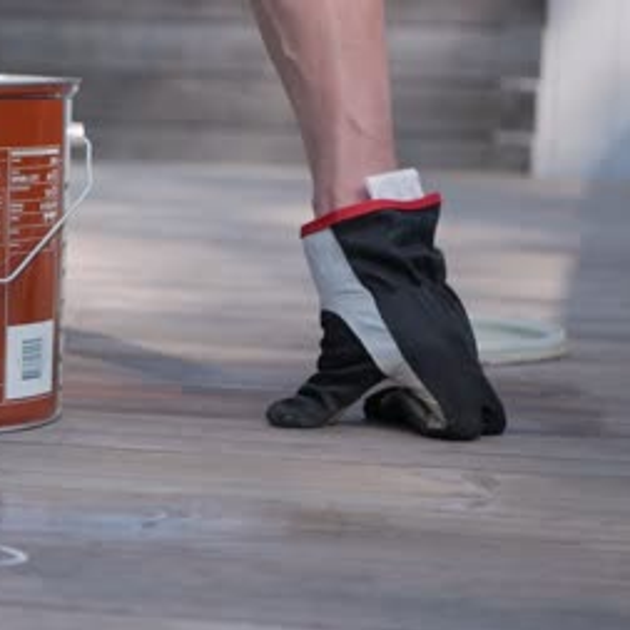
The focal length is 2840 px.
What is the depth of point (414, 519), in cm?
155.1
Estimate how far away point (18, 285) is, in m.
1.713
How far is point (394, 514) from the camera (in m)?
1.560
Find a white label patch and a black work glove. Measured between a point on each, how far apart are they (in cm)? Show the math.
White label patch: pixel (31, 359), depth ≈ 173.2 cm
Black work glove: pixel (392, 327), depth ≈ 169.9 cm
Offset across the image ≈ 21.7 cm
Depth offset = 173.2 - 169.9 = 3.3 cm
Straight-line distance = sqrt(offset across the image^2 + depth offset^2) = sqrt(21.7^2 + 3.3^2) = 21.9 cm
